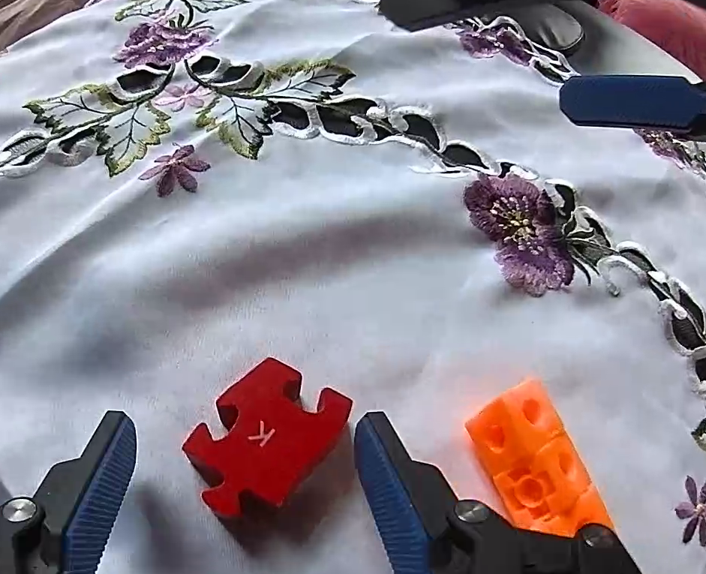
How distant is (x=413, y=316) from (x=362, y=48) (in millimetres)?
182

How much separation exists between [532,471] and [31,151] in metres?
0.245

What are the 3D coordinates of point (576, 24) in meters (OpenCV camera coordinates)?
(0.252, -0.267, 0.389)

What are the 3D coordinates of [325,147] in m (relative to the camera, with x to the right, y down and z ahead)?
(-0.011, -0.063, 0.202)

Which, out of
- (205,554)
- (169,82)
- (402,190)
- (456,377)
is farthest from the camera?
(169,82)

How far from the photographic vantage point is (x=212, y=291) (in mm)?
152

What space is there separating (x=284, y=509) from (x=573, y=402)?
0.105 meters

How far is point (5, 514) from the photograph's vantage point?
5.9 centimetres

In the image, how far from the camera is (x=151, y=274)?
0.151 m

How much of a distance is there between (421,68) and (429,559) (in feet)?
0.836

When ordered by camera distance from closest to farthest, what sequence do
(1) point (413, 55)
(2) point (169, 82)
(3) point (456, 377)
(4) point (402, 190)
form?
(3) point (456, 377), (4) point (402, 190), (2) point (169, 82), (1) point (413, 55)

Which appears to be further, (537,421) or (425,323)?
(425,323)

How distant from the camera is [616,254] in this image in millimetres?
191

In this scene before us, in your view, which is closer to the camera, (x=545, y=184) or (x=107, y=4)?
(x=545, y=184)

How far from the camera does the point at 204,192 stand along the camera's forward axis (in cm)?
17.6

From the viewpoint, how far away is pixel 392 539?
89 millimetres

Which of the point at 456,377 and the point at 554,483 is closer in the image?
the point at 554,483

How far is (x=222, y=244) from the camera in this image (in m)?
0.163

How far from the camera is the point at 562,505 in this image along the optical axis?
0.356 ft

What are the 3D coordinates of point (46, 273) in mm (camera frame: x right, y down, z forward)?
(-112, -6, 144)

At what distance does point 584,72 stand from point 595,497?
35.0 centimetres

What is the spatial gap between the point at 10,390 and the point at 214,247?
89 mm

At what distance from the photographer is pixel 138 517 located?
10.8cm
